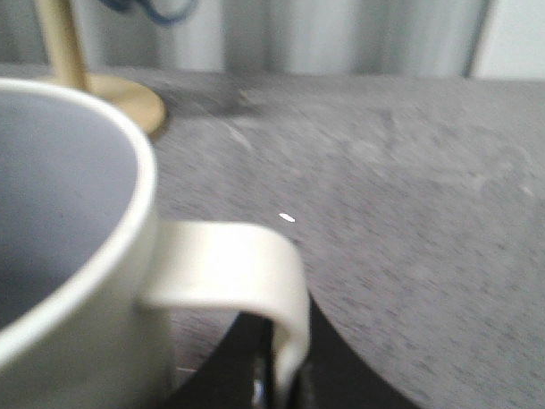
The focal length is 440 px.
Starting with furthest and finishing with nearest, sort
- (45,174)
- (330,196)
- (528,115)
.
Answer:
(528,115) > (330,196) > (45,174)

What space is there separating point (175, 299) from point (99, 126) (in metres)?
0.04

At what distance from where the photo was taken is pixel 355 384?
6.9cm

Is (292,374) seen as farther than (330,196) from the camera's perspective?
No

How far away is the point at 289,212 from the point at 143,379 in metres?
0.19

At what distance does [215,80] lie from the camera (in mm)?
438

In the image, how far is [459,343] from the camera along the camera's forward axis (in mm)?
192

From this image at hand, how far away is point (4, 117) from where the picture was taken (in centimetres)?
9.4

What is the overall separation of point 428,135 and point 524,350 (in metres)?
0.20

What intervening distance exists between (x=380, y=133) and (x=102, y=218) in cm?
29.0

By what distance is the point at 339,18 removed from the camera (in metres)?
0.45

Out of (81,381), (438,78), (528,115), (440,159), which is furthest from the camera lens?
(438,78)

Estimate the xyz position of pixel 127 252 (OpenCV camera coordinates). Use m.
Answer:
(-0.020, 0.007, 0.061)

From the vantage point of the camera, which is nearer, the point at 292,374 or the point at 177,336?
the point at 292,374

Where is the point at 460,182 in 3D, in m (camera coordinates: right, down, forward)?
(0.129, -0.015, 0.300)

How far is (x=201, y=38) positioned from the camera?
1.504 ft

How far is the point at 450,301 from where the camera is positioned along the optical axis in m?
0.21

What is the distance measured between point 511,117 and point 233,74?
0.27 meters

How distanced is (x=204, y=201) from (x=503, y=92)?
0.34 metres

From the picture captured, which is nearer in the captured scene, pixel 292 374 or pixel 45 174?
pixel 292 374

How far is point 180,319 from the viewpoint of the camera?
0.20 m

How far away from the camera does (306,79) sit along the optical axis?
1.484 feet

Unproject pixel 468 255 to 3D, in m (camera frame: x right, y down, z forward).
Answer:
(0.107, 0.028, 0.238)
